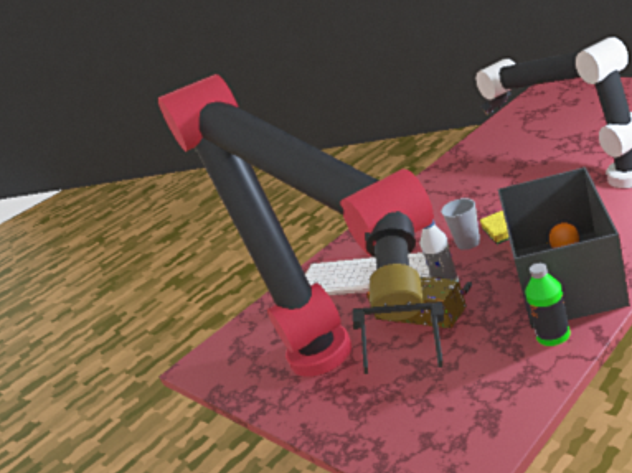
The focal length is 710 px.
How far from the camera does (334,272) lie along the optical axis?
179.7 cm

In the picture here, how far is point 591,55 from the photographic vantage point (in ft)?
5.176

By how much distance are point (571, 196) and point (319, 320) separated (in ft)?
2.044

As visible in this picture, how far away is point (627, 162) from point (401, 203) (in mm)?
844

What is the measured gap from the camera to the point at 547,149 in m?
2.020

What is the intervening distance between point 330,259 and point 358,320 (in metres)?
0.872

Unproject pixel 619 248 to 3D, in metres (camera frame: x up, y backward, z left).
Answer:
(-0.021, -1.257, -0.561)

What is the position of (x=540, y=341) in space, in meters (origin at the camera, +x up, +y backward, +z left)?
(-0.203, -1.320, -0.427)

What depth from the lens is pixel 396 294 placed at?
1024mm

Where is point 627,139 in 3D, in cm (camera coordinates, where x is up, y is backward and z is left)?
(23.6, -162.4, -74.4)

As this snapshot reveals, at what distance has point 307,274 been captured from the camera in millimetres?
1836

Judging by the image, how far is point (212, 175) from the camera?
140.0 cm

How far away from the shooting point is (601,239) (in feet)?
4.112

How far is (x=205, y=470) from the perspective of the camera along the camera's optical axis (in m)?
2.414

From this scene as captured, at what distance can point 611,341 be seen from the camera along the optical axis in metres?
1.262

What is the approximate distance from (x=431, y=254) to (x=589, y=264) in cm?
37.2
